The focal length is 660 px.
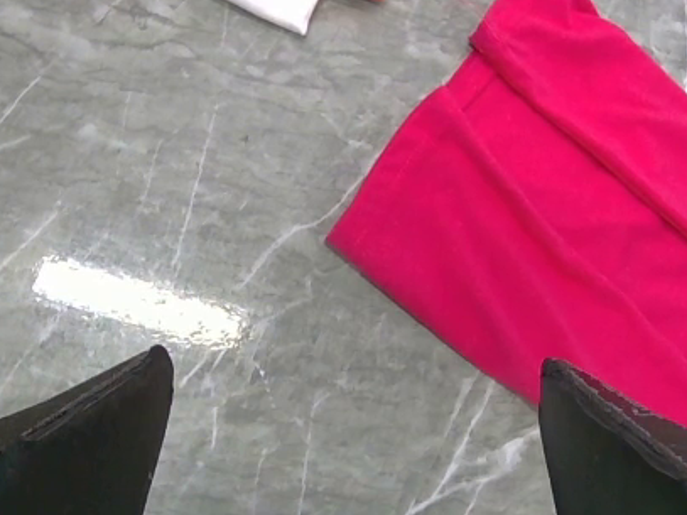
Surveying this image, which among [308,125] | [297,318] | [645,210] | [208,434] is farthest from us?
[645,210]

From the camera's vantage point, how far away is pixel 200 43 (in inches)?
14.17

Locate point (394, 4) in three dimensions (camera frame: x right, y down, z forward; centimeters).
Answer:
(3.0, -14.7, 39.2)

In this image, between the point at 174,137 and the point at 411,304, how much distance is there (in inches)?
5.89

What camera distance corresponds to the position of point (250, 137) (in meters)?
0.355

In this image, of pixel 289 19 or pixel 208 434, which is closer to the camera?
pixel 208 434

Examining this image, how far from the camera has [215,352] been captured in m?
0.329

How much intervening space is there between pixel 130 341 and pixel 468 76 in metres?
0.238

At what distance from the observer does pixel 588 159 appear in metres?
0.394

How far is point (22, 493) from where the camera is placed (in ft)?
0.295

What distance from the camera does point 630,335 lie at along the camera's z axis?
0.371m

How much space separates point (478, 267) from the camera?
1.174 ft

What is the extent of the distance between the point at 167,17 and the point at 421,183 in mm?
159

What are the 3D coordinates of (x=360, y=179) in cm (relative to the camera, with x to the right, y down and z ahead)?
(1.0, -4.2, 36.4)

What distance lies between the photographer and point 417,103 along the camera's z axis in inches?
15.01

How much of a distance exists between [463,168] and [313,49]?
10.6 centimetres

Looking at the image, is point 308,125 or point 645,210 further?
point 645,210

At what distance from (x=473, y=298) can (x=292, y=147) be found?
126mm

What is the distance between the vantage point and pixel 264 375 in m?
0.331

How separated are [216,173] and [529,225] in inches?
6.76

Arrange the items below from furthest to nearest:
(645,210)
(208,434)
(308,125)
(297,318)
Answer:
(645,210)
(308,125)
(297,318)
(208,434)

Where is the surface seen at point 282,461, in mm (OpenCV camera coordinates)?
(-30, 101, 324)

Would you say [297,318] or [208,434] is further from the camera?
[297,318]
